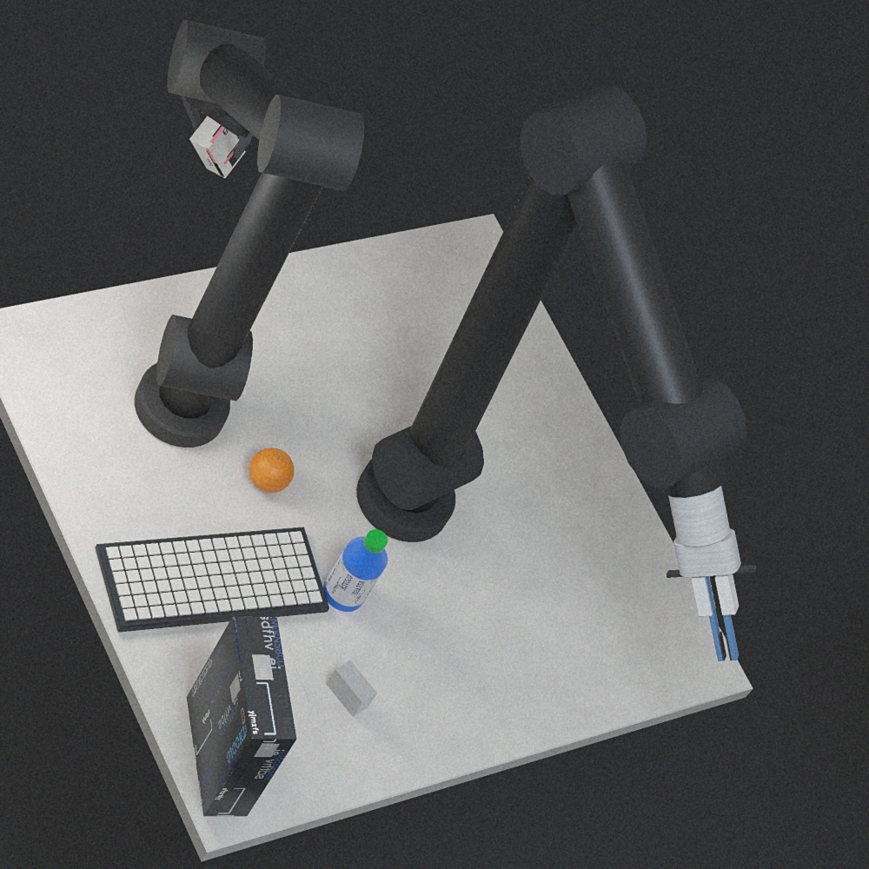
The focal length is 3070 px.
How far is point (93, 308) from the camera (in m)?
4.312
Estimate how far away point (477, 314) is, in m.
3.955
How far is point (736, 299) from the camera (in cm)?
594.6
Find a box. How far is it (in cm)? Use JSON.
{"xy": [215, 147], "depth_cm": 435.3}
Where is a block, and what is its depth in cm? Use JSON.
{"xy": [351, 688], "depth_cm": 405.9}
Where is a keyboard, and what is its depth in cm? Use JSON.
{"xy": [210, 578], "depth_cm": 410.8}
